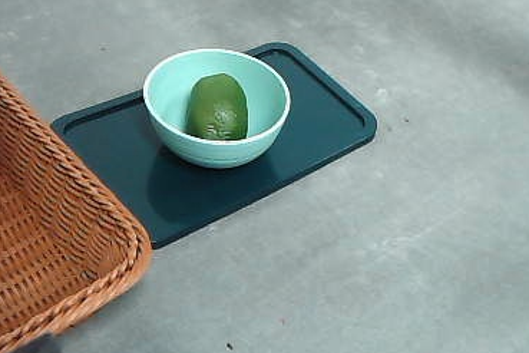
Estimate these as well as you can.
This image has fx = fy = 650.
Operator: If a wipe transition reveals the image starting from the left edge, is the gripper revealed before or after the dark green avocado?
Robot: After.
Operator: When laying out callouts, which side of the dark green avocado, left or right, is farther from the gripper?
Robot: Left.
